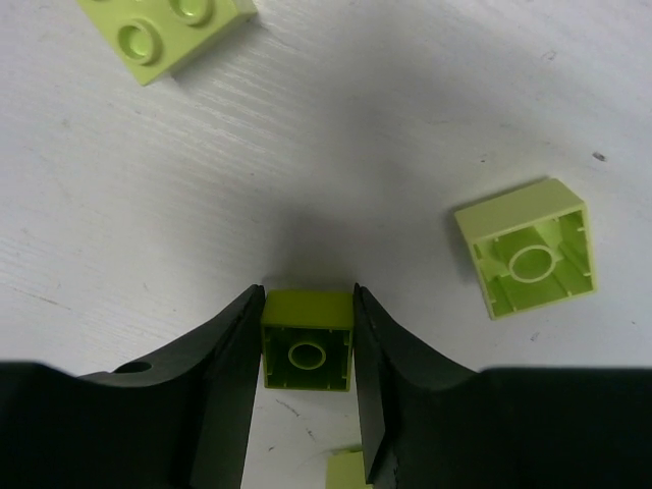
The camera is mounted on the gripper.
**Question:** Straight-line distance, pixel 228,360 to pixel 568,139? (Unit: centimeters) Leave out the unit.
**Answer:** 11.3

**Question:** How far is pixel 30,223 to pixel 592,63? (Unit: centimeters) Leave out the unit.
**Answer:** 18.9

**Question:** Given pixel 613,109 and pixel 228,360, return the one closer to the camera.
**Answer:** pixel 228,360

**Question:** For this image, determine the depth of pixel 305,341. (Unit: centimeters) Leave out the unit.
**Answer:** 13.4

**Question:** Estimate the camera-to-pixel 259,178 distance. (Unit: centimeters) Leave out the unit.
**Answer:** 13.0

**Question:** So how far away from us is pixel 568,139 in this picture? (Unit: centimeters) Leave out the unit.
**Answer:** 11.7

